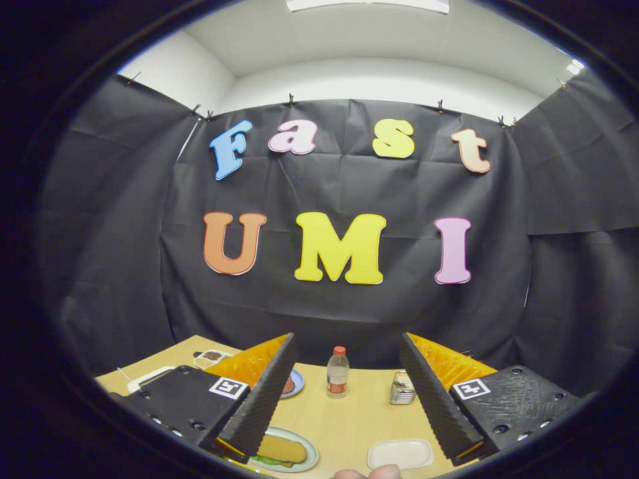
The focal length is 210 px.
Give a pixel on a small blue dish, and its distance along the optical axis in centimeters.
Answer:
(293, 384), 52.8 centimeters

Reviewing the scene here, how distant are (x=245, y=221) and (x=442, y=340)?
1059 millimetres

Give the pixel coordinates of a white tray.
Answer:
(145,380)

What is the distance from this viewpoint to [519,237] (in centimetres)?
62.3

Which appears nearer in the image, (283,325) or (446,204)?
(446,204)

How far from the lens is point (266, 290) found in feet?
2.862

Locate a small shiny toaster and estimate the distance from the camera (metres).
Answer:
[401, 388], 0.421 metres

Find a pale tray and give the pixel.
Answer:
(400, 453)

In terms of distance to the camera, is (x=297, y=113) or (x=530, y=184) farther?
(x=297, y=113)

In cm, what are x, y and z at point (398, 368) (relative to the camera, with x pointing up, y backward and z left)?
(-65.4, -73.1, -32.0)

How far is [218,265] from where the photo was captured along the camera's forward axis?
90.7 centimetres

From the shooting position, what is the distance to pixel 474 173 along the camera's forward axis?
72.1 centimetres

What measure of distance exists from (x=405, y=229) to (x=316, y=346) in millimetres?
668

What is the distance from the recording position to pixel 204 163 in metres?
0.973

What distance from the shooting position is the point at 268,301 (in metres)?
0.863

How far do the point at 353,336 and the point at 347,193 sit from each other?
67.1 centimetres

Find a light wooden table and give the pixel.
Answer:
(353,419)

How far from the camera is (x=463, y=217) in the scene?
72.1 centimetres

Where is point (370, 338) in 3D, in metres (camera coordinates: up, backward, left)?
(-0.467, -0.770, -0.194)

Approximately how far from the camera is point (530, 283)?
1.884 feet

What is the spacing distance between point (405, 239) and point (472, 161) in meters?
0.533

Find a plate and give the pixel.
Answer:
(309, 459)
